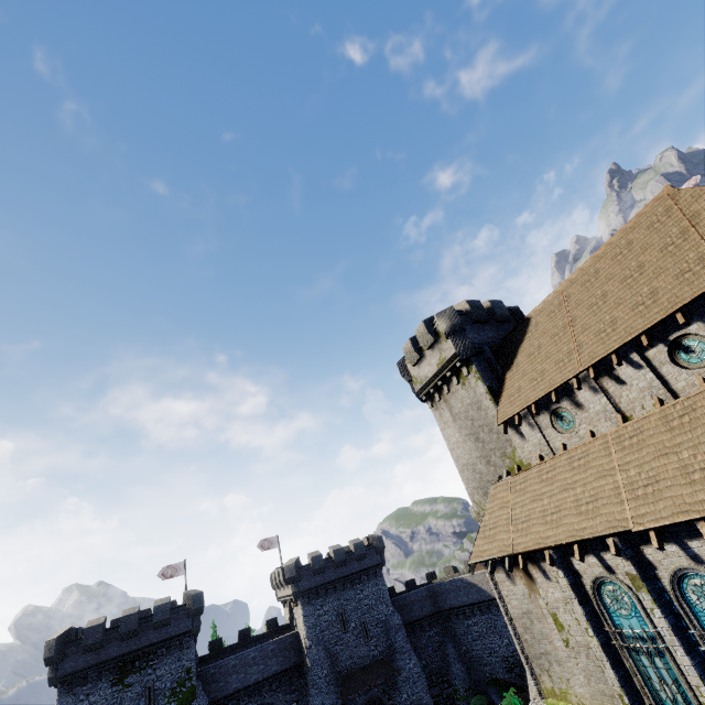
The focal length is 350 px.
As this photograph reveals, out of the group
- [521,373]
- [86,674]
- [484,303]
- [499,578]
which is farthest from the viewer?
[86,674]

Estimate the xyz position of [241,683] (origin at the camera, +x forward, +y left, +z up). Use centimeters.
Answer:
(3350, 1052, -3146)

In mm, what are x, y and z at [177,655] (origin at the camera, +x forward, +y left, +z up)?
(31172, 15440, -26837)

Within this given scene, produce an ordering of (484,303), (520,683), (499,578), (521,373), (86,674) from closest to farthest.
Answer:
1. (499,578)
2. (521,373)
3. (484,303)
4. (86,674)
5. (520,683)

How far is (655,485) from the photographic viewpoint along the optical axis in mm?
11656

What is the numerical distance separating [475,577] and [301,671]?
20.5 metres

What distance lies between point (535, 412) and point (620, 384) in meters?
3.99

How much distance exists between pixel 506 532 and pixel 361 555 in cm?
2747

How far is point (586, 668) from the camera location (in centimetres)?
1395

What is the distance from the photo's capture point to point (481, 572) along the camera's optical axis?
38938 mm

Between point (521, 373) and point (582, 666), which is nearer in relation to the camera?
point (582, 666)

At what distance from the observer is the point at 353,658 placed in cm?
3512

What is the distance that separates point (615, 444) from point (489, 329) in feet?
39.5

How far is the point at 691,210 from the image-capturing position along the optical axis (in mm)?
13984

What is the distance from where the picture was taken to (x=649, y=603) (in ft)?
37.8

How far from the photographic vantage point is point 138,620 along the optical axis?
3092cm

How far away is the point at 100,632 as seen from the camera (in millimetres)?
29734

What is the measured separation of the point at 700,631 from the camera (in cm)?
1053

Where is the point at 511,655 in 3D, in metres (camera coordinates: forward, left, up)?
(35.91, -16.21, -30.91)

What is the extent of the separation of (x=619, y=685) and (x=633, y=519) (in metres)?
6.20

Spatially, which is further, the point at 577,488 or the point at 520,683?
the point at 520,683

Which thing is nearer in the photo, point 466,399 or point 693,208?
point 693,208

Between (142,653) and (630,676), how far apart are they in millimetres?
36078
